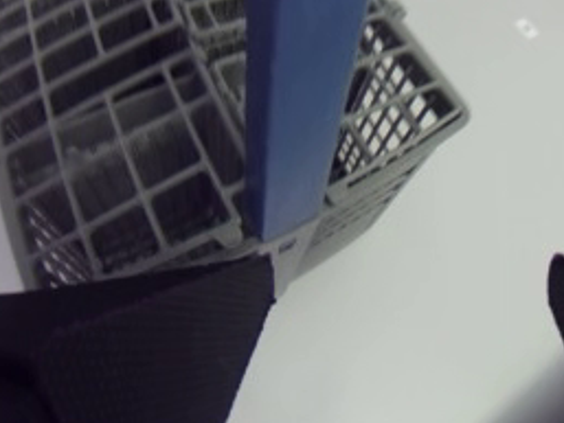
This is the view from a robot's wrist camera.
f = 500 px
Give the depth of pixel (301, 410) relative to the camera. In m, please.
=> Approximately 0.229 m
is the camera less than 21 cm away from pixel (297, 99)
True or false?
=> True
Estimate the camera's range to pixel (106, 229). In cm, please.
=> Approximately 12.9 cm
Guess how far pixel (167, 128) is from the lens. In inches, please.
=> Approximately 5.6 in
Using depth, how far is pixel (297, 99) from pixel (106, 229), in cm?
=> Approximately 7.1 cm
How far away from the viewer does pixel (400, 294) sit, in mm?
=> Approximately 255 mm
